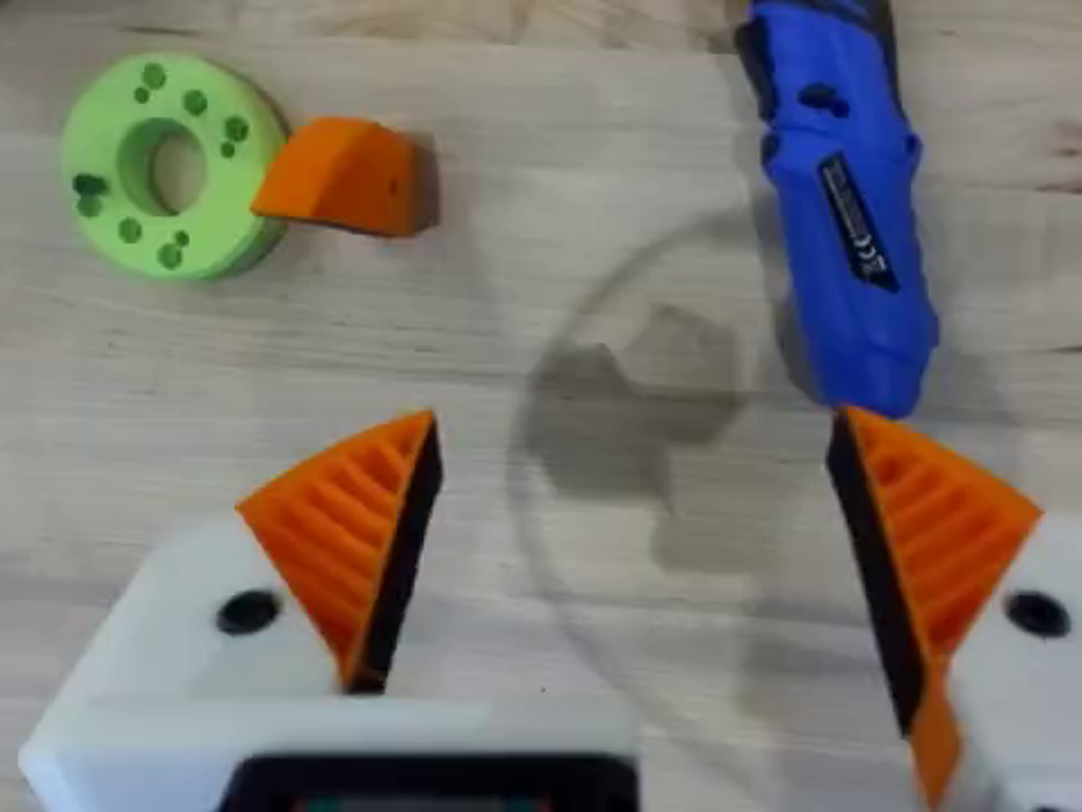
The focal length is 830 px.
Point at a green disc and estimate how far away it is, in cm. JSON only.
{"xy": [165, 93], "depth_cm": 31.9}
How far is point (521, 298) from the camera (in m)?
0.338
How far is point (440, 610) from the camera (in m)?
0.358
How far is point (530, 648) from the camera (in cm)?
35.6
